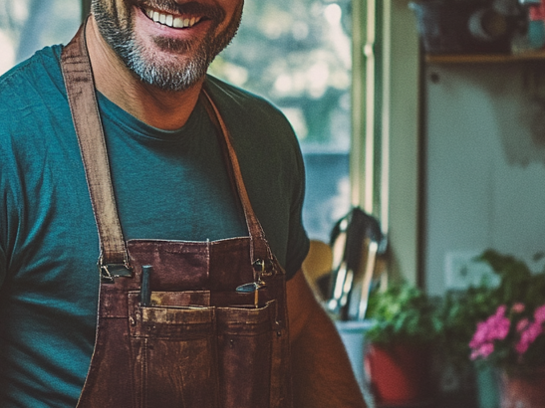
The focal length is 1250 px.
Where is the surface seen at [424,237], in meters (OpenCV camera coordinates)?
(0.34, 0.08, 2.85)

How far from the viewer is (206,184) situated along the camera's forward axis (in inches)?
58.7

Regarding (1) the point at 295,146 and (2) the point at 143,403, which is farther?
(1) the point at 295,146

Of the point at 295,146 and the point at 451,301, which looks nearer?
the point at 295,146

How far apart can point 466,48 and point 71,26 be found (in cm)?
89

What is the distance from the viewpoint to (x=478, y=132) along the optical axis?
9.31 feet

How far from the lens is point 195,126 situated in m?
1.53

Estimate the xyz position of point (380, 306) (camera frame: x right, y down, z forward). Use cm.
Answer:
(23, 22, 272)

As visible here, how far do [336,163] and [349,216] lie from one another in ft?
0.48

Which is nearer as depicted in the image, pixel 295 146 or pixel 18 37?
pixel 295 146

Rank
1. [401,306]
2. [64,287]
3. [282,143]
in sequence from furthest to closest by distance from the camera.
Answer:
[401,306], [282,143], [64,287]

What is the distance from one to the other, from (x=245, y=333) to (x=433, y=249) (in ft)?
4.82

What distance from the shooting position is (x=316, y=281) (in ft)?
9.24

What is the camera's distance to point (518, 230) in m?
2.85

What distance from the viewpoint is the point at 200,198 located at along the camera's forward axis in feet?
4.84

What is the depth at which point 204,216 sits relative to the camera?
1.47 m

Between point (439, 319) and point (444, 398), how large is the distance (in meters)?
0.22

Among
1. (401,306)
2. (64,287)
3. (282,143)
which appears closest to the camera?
(64,287)

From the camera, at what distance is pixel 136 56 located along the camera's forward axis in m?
1.41

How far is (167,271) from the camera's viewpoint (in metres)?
1.41

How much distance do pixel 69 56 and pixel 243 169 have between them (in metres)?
0.27

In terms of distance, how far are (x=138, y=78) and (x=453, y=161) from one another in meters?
1.51

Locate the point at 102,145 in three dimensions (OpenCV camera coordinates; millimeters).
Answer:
(-192, -66, 1399)
